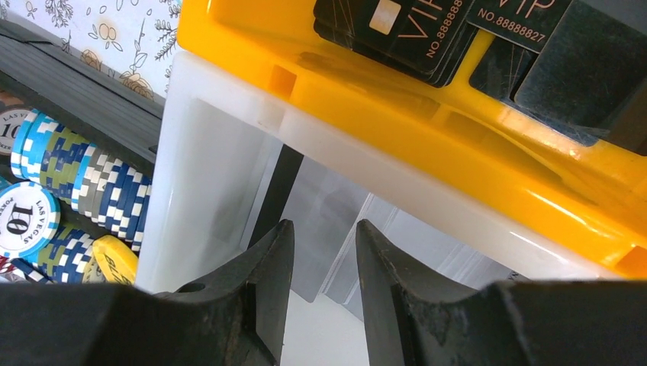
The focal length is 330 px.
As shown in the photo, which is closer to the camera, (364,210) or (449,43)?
(449,43)

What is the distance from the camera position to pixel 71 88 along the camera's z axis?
16.4 cm

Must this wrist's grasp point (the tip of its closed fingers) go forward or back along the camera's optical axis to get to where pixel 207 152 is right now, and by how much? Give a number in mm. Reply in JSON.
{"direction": "back", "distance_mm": 33}

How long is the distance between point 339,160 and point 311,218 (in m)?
0.101

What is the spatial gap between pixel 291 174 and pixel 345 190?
2.9cm

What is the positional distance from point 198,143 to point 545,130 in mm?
133

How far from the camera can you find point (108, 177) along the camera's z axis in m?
0.149

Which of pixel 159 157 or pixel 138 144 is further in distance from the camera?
pixel 138 144

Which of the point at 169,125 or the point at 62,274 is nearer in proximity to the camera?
the point at 169,125

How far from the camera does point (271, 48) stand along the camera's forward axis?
88 millimetres

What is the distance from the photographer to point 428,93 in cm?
14.0

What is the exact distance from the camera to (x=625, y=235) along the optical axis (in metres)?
0.068

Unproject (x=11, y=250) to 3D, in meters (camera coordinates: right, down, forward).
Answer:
(-0.160, 0.032, 0.166)

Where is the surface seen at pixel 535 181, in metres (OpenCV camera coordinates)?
(0.045, -0.001, 0.071)

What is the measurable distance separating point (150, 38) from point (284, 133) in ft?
0.491

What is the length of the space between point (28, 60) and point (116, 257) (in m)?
0.118

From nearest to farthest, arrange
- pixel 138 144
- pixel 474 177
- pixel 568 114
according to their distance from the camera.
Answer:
pixel 474 177 → pixel 568 114 → pixel 138 144

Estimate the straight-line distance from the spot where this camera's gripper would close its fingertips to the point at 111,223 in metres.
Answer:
0.099

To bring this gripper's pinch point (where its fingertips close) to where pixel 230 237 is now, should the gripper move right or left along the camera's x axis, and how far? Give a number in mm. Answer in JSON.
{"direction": "left", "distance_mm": 51}

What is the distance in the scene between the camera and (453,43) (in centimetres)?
12.3

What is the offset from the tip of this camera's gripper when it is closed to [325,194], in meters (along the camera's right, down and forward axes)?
(0.000, -0.014, 0.027)

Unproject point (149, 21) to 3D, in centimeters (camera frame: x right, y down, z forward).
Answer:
(-10.0, -9.3, 18.3)

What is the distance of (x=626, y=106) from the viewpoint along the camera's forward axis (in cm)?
11.7

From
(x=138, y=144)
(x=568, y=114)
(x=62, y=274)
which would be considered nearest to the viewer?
(x=568, y=114)

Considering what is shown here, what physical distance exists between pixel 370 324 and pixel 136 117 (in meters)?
0.148

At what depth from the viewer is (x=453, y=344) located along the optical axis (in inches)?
1.76

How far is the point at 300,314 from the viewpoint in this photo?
0.208m
